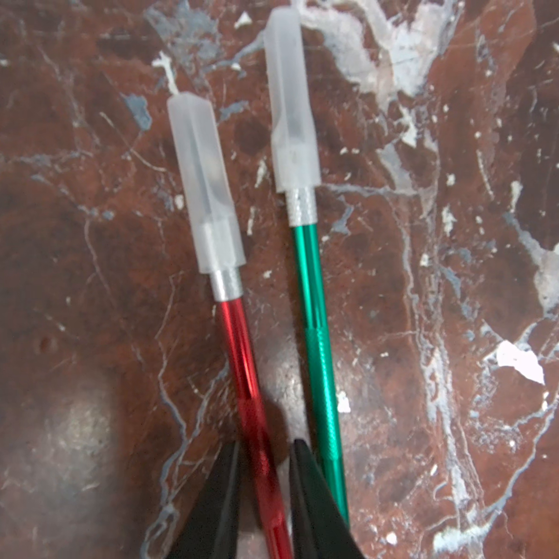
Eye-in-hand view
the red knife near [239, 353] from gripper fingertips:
1.3 inches
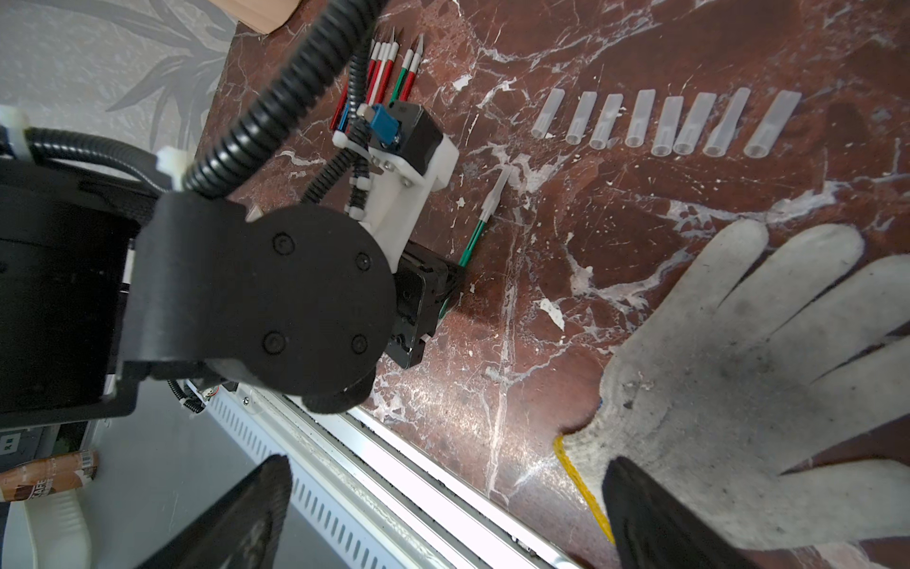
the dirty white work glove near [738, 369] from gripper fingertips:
8.2 inches
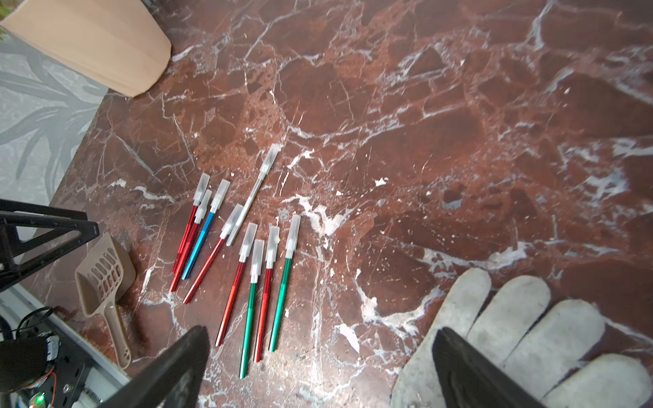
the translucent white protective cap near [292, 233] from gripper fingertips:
7.3 inches
